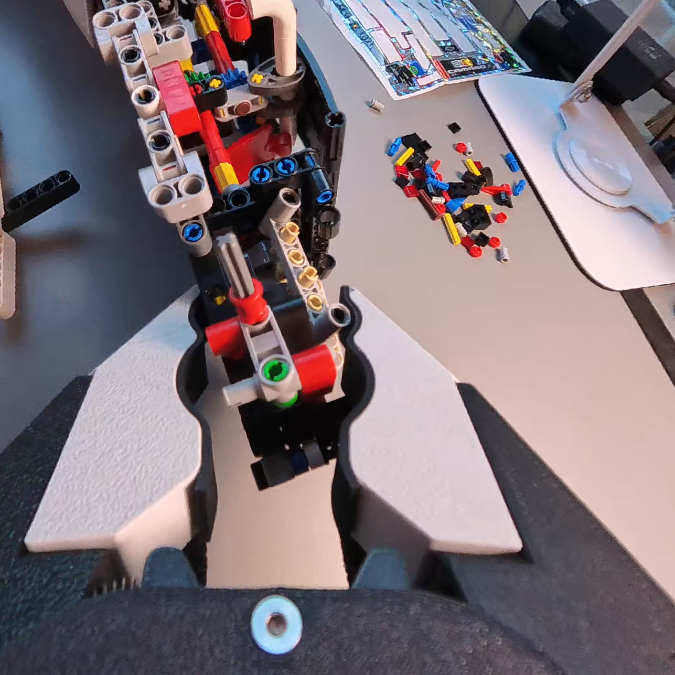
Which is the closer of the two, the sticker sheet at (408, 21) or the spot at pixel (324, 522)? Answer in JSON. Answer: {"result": "spot at pixel (324, 522)"}
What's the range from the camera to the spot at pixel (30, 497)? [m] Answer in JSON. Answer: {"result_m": 0.062}
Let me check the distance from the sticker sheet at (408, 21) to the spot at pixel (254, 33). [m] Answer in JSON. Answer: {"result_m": 0.294}
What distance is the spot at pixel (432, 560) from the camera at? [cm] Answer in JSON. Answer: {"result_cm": 6.7}
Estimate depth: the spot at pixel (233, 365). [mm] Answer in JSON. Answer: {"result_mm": 112}
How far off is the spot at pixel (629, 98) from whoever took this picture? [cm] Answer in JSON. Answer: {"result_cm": 44.8}
